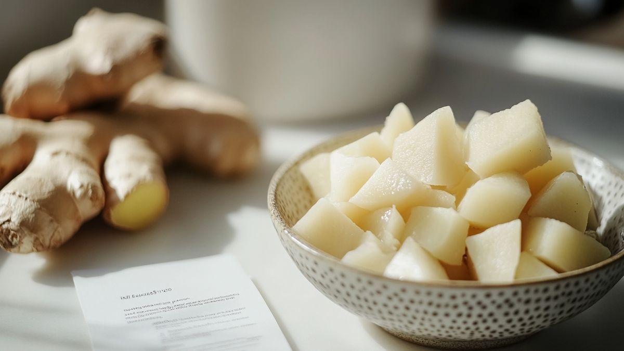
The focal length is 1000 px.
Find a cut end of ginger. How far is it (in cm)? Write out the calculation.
Position in the image: (140, 207)
Edges: (114, 224), (166, 188)
Span in the image = √((166 - 114)² + (224 - 188)²) = 63 px
Actual span ≈ 2.3 cm
Depth = focal length · actual span / span in the image = 1000 · 2.3 / 63 = 36.5 cm
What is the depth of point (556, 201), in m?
0.293
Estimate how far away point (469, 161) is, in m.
0.298
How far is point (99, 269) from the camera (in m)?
0.342
